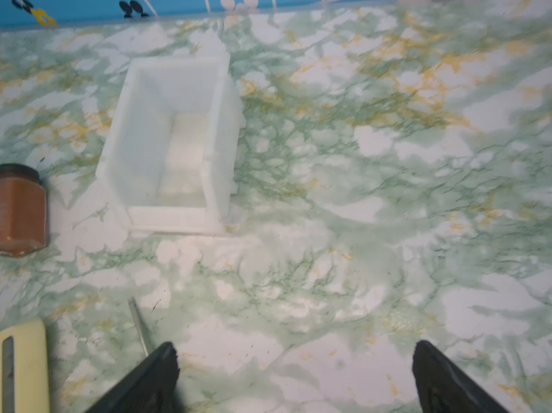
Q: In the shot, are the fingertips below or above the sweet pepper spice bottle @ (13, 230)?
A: The fingertips appear below the sweet pepper spice bottle @ (13, 230) in the shot.
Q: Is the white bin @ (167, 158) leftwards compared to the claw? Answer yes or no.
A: yes
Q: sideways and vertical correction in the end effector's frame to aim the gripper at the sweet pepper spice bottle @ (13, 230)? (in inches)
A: It's 12.5 inches left and 2.3 inches down in the gripper's frame.
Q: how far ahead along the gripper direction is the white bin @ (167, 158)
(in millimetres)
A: Around 264 millimetres forward.
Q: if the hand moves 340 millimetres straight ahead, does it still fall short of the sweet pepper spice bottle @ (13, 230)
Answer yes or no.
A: no
